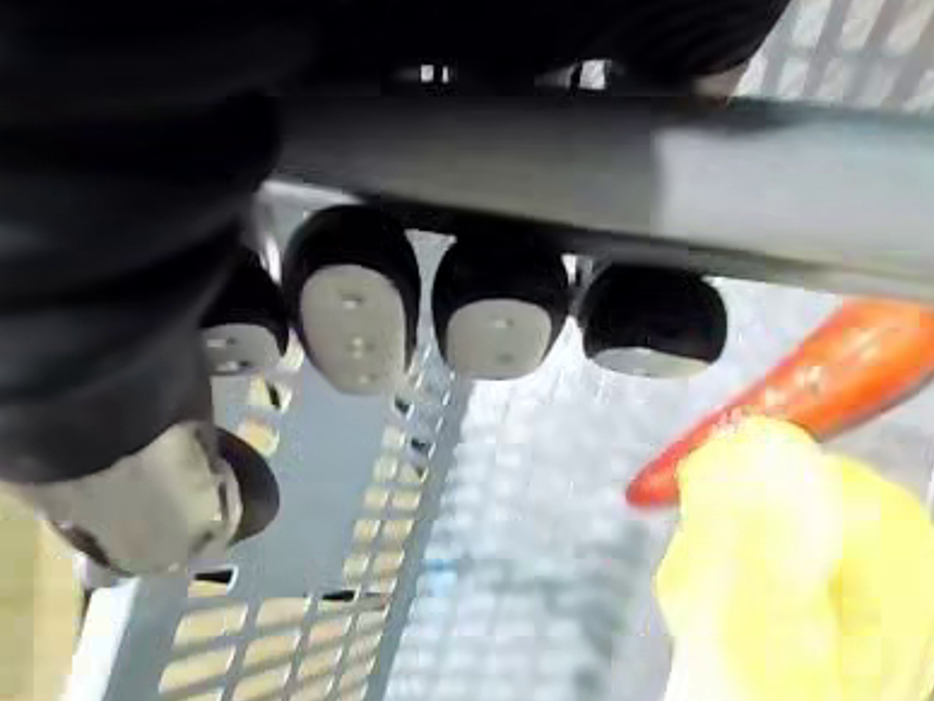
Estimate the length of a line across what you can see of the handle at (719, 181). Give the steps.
Actual size ≈ 1.8 cm
Edge pixels: (710, 273), (727, 103)
Size in the image = √((727 − 710)² + (273 − 103)²) = 171 px
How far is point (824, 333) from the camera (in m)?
0.257
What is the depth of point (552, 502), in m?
0.328
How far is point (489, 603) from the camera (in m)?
0.331
